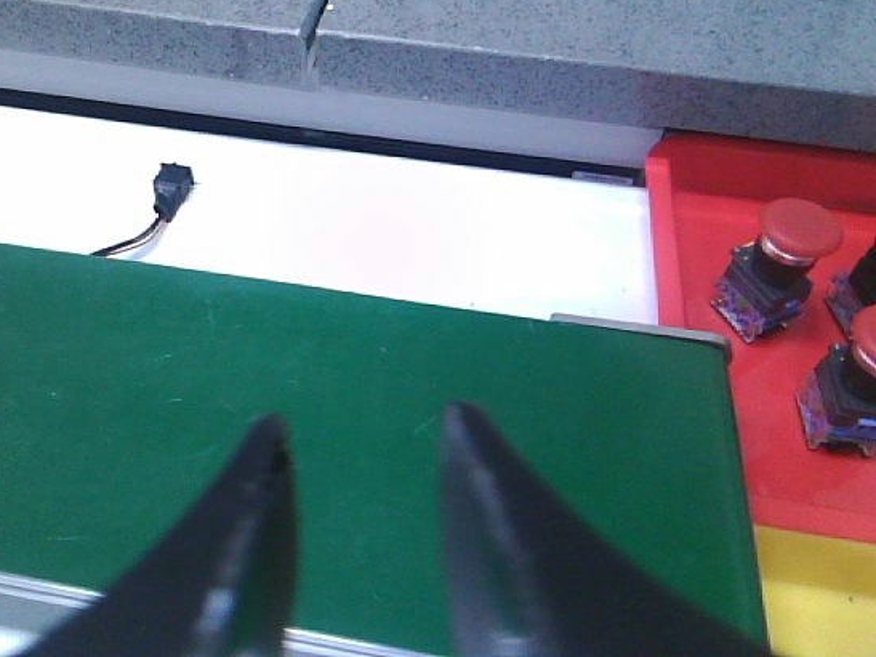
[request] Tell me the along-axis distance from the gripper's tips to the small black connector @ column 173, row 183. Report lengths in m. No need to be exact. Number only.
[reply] 0.38
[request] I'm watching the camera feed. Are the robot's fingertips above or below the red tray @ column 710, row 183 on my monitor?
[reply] Below
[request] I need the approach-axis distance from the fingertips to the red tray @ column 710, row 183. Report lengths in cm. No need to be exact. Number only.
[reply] 38
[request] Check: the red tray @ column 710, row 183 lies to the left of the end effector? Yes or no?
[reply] No
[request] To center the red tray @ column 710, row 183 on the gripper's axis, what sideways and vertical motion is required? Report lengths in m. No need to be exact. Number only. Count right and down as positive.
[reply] (0.21, 0.06)
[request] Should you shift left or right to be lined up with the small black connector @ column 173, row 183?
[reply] left
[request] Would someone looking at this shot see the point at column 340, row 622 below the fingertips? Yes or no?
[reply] Yes
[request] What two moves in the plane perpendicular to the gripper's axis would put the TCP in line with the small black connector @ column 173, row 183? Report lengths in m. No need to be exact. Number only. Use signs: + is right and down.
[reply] (-0.12, 0.06)
